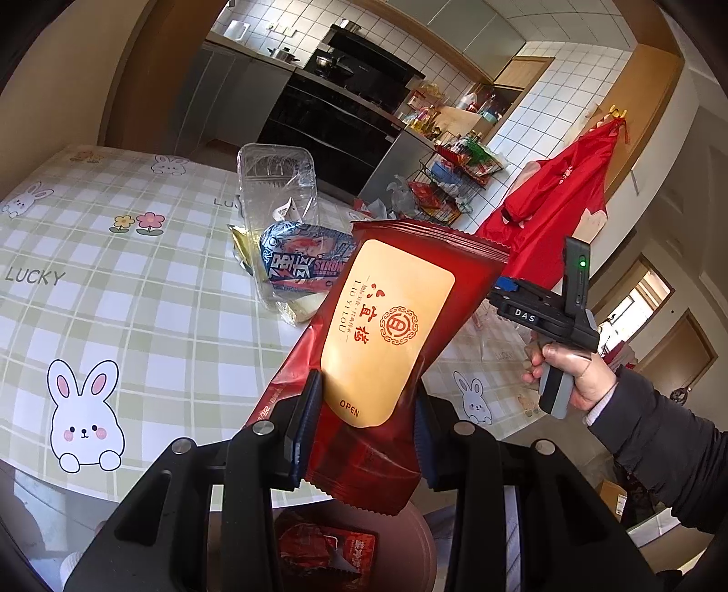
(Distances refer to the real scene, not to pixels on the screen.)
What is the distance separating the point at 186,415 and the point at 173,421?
1.3cm

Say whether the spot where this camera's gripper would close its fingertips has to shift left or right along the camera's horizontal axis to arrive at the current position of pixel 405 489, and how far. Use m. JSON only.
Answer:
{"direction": "right", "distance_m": 0.019}

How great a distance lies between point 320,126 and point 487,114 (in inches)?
47.15

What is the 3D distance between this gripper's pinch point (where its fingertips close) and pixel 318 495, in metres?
0.136

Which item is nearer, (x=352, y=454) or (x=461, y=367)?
(x=352, y=454)

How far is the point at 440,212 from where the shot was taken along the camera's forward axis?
163.2cm

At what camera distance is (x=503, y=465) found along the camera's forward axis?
0.206ft

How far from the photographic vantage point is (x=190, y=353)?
211 millimetres

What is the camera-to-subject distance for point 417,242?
0.381 ft

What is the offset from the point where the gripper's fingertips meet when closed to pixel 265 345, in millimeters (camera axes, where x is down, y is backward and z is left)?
(8, -135, 95)

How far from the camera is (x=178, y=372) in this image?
0.192 m

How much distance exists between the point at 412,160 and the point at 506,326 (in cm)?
163.7

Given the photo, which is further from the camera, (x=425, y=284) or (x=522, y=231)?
(x=522, y=231)

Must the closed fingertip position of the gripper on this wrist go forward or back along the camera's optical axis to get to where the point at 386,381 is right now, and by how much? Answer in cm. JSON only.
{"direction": "back", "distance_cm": 2.5}

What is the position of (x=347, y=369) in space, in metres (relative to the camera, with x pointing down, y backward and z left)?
(0.027, -0.111, 0.006)

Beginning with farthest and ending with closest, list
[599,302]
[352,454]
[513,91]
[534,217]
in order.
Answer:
[599,302]
[513,91]
[534,217]
[352,454]

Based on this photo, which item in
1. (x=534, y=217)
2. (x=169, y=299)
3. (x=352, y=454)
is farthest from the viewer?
(x=534, y=217)

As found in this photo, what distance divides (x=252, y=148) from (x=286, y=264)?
0.135m

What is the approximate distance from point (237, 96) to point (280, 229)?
1.928 m

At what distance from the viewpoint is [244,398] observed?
0.214 meters

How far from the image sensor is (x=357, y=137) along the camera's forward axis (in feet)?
5.873

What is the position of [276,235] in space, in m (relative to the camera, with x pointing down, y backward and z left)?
(-0.068, -0.269, 0.086)

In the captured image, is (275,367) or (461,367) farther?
(461,367)

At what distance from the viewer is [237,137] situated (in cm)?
163.1

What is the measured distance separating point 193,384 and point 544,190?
3.810ft

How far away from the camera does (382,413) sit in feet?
0.345

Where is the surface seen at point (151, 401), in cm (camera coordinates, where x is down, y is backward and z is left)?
(7.6, -16.1, 16.3)
